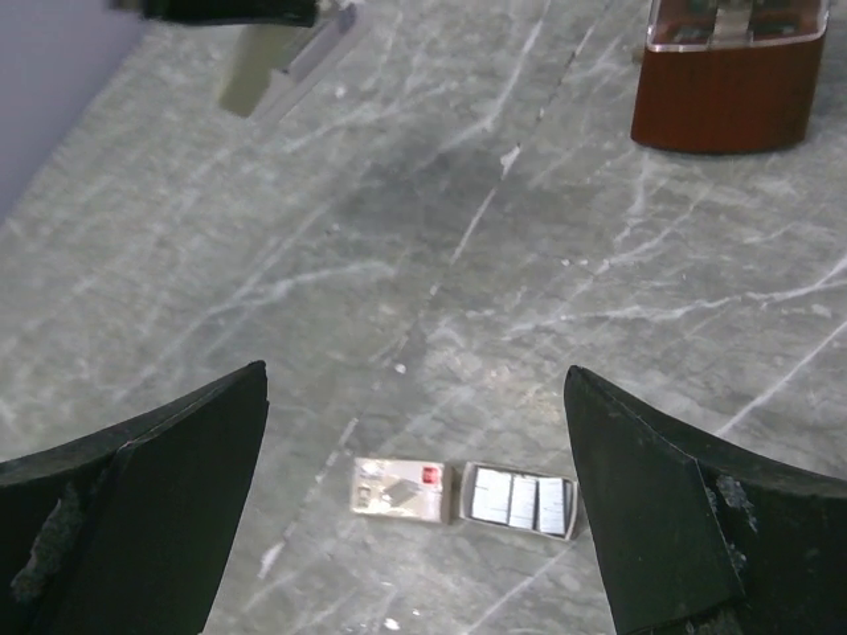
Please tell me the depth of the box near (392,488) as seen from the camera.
The camera is 11.3 inches from the box near (392,488).

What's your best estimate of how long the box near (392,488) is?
I make the box near (392,488) about 2.2 inches.

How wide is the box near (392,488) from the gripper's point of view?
1.2 inches, roughly.

